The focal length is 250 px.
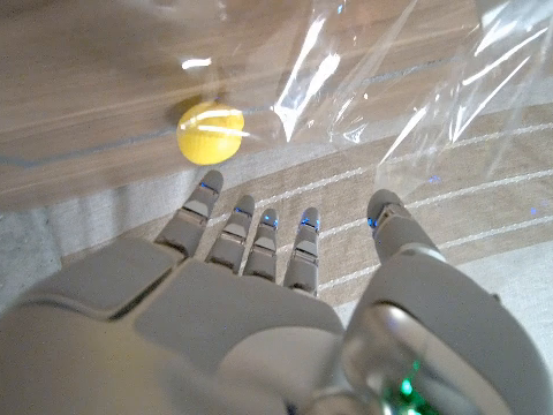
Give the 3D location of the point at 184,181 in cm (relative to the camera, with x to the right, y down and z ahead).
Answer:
(-19.8, -5.1, 55.3)

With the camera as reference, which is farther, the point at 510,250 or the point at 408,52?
the point at 510,250

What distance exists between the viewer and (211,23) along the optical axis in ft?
0.541

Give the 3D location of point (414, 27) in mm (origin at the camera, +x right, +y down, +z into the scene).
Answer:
(122, -148, 230)

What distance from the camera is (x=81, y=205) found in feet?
1.769

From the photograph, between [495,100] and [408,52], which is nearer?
[408,52]

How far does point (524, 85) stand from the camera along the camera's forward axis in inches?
23.46

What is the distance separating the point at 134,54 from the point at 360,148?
0.489 metres

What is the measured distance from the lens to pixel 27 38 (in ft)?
0.468

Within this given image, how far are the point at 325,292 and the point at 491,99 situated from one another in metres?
0.560

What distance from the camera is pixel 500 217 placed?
1.966ft

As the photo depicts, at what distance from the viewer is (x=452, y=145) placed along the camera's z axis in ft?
1.932

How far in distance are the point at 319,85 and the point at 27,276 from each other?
0.595 meters

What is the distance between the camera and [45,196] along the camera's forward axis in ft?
1.524

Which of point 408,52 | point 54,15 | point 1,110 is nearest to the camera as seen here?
point 54,15

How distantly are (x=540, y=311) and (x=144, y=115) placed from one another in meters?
0.910

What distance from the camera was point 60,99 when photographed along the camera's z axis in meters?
0.206

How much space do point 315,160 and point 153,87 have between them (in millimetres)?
395

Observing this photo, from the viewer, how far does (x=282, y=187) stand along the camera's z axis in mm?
564

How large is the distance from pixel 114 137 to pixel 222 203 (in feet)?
0.890

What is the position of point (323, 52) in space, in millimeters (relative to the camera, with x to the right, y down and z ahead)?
(41, -127, 230)

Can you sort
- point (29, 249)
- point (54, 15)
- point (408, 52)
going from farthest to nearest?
point (29, 249) → point (408, 52) → point (54, 15)

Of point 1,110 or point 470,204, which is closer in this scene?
point 1,110
